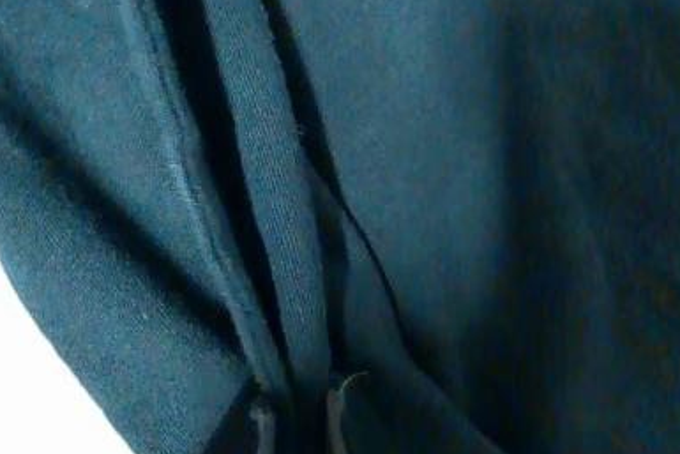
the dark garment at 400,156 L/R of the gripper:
Right.
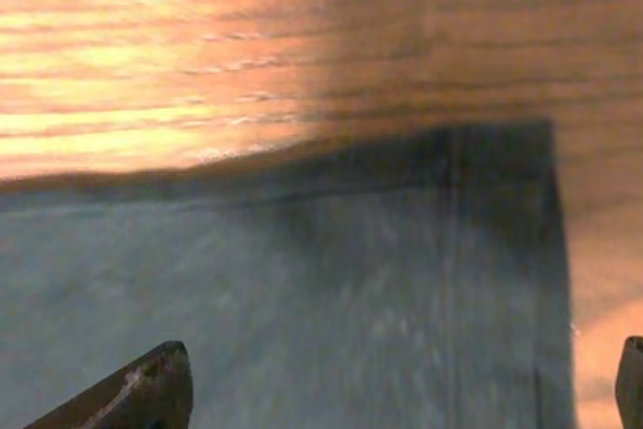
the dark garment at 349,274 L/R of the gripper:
Left.
